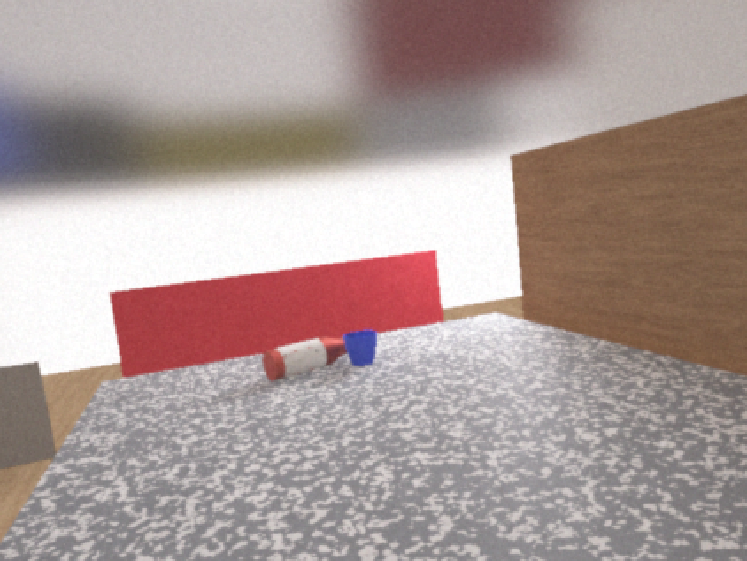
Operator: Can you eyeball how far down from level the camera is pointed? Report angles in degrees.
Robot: ~6°
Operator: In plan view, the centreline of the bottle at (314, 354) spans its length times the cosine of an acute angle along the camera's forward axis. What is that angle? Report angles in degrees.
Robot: ~54°
